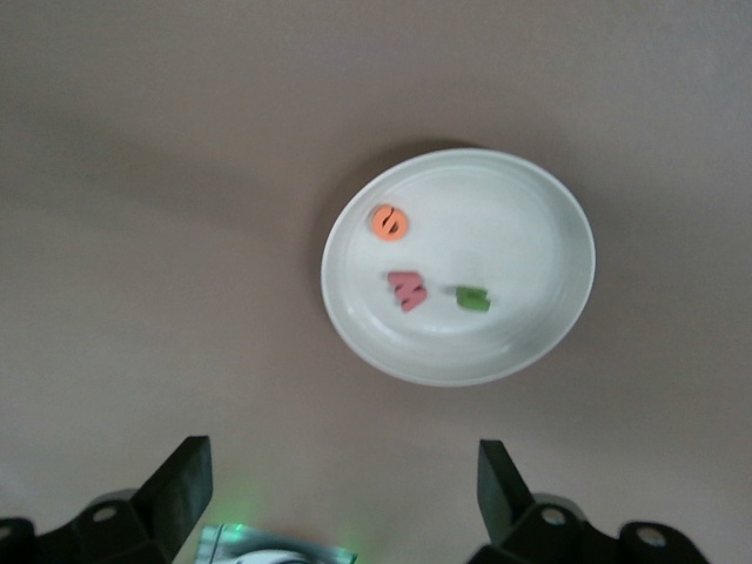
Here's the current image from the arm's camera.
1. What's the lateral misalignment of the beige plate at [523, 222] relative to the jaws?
Right 11.6 centimeters.
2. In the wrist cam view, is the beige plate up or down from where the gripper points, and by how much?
Up 8.4 centimeters.
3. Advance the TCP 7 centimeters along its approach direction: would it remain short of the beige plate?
Yes.
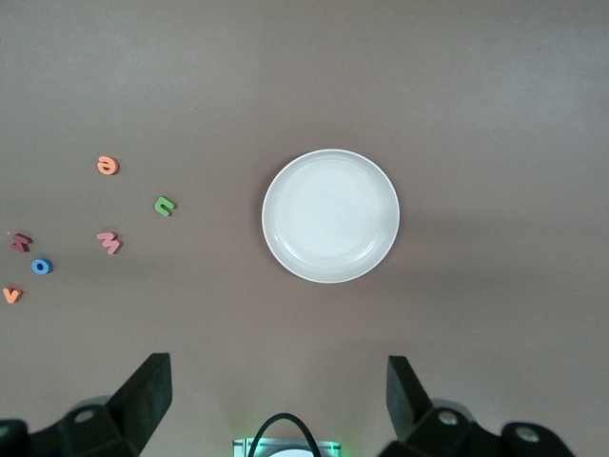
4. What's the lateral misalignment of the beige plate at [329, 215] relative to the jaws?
Right 4.8 centimeters.
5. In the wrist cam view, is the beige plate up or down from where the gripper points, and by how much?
Up 3.6 centimeters.
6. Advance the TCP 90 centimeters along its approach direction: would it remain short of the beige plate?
No.
